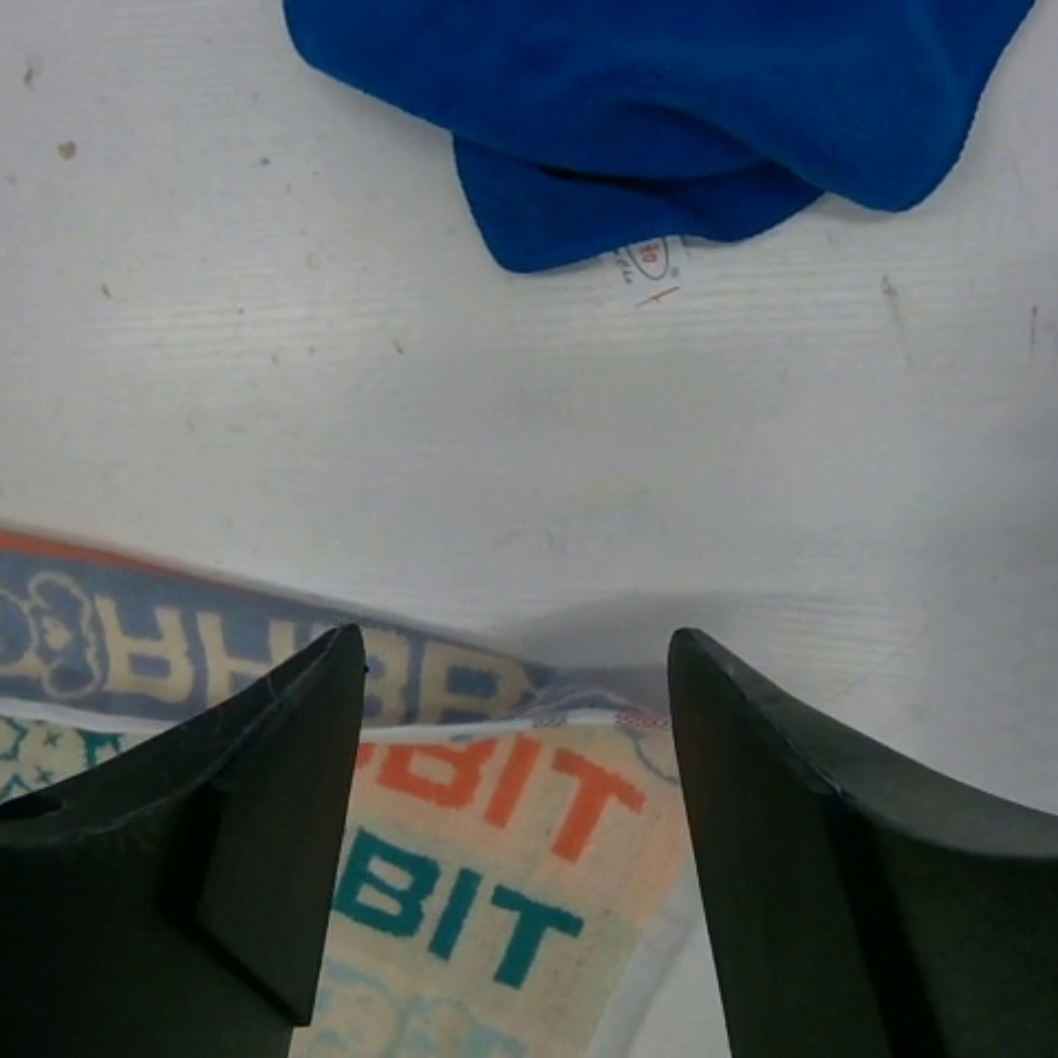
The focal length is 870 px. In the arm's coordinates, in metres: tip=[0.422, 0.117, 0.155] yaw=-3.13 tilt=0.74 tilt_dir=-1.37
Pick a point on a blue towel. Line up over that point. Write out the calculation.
Blue towel: at (616, 122)
Where the gripper would land: (591, 531)
Offset right in the image ≈ 0.010 m
Offset up in the image ≈ 0.115 m
Image right, in the arm's axes = (cos(yaw), sin(yaw)) = (cos(-3.13), sin(-3.13)) = (-1.000, -0.012)
Image up, in the arm's axes = (-sin(yaw), cos(yaw)) = (0.012, -1.000)
Move = offset right × image right + offset up × image up = 0.010 × (-1.000, -0.012) + 0.115 × (0.012, -1.000) = (-0.009, -0.115) m
New position = tip + move = (0.422, 0.117) + (-0.009, -0.115) = (0.413, 0.002) m
Distance to move = √((-0.009)² + (-0.115)²) = 0.115 m
Lined up before the move (within 0.02 m)? 0.115 ≥ 0.02, so no
